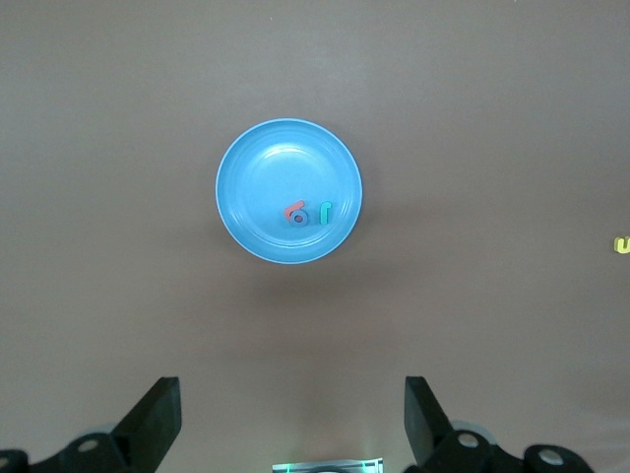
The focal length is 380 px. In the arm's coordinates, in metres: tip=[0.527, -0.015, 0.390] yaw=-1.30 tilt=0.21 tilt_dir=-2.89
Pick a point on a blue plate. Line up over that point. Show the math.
Blue plate: pixel (289, 191)
Where the gripper would land: (311, 205)
Error right in the image ≈ -0.029 m
Error up in the image ≈ 0.019 m
Image right, in the arm's axes = (cos(yaw), sin(yaw)) = (cos(-1.30), sin(-1.30)) = (0.267, -0.964)
Image up, in the arm's axes = (-sin(yaw), cos(yaw)) = (0.964, 0.267)
Move = error right × image right + error up × image up = -0.029 × (0.267, -0.964) + 0.019 × (0.964, 0.267) = (0.011, 0.033) m
New position = tip + move = (0.527, -0.015) + (0.011, 0.033) = (0.538, 0.018) m
Distance to move = √(0.011² + 0.033²) = 0.035 m
Lined up before moving (within 0.02 m)? 0.035 ≥ 0.02, so no
